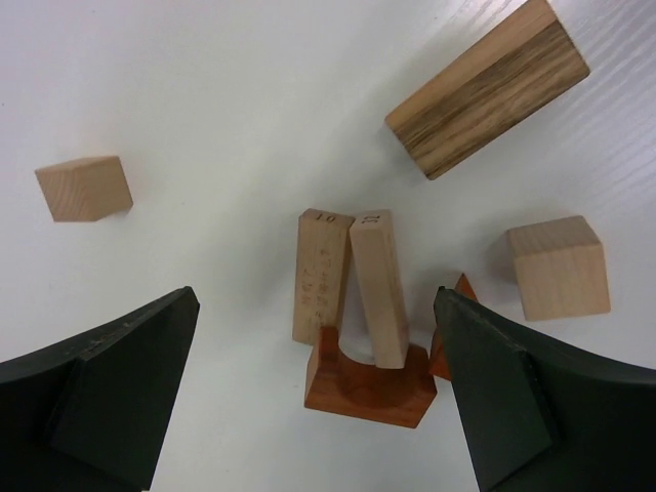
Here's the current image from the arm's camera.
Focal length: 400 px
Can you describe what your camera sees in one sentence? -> Several wooden blocks of different shapes and shades lie on a whitish surface, with the two dark gripper fingers reaching in from the lower corners.
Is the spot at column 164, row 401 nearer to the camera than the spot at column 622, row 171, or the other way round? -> The spot at column 164, row 401.
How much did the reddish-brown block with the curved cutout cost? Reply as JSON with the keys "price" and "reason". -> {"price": null, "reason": "I can't tell what the block cost from a photo."}
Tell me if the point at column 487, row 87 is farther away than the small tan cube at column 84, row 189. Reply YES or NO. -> NO.
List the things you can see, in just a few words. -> Wooden blocks, white surface, black gripper fingers
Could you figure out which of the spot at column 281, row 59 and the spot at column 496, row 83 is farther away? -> The spot at column 281, row 59.
